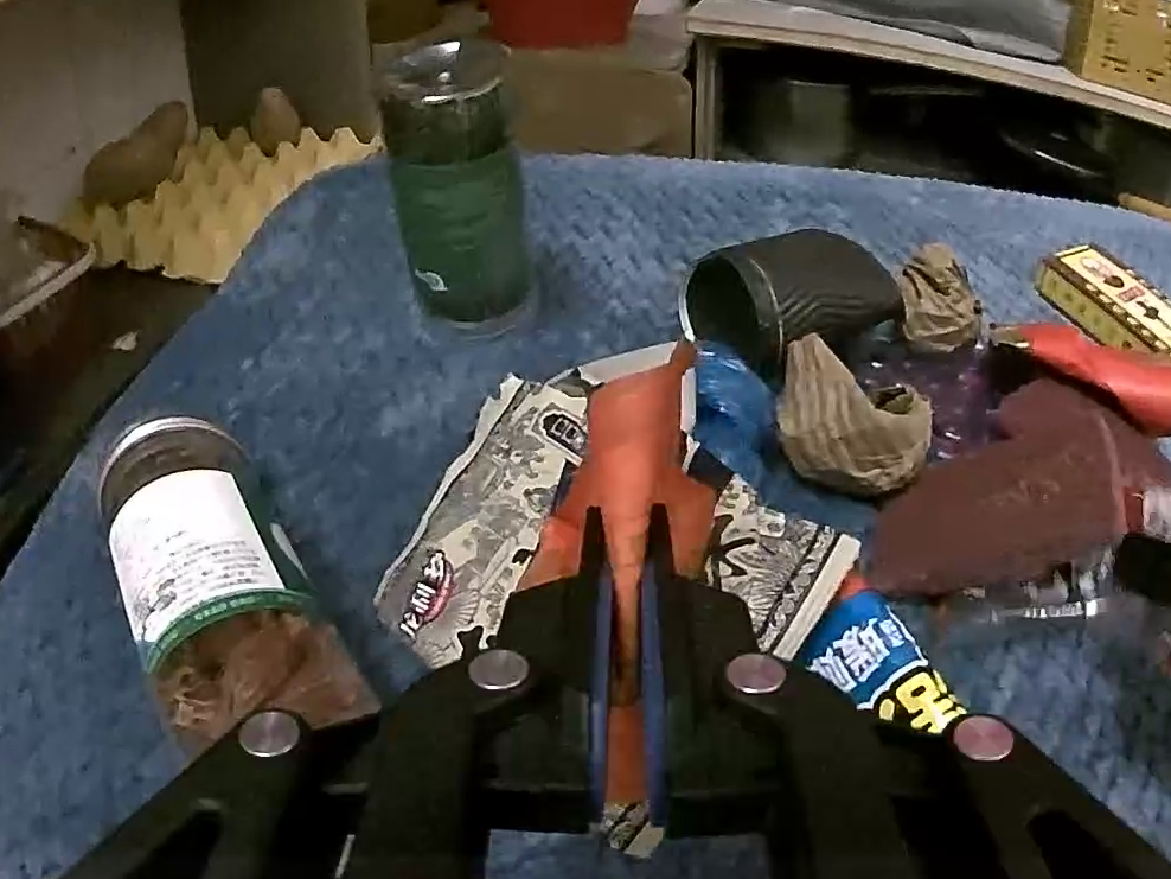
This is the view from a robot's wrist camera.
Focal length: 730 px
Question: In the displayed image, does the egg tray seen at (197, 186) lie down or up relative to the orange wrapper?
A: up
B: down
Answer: A

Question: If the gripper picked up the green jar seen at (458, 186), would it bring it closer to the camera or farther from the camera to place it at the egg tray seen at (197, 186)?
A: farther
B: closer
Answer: A

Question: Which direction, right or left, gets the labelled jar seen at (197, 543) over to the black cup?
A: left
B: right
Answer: B

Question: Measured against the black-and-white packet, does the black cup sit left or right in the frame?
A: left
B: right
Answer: B

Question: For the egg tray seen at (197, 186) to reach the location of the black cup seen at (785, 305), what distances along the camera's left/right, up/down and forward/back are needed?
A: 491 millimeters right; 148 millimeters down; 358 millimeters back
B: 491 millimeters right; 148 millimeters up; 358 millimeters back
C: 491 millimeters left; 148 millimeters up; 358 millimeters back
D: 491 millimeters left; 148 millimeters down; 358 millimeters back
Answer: A

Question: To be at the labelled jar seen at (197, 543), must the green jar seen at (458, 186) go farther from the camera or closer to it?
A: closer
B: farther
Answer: A

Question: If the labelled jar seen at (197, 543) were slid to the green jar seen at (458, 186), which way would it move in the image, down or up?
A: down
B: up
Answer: B

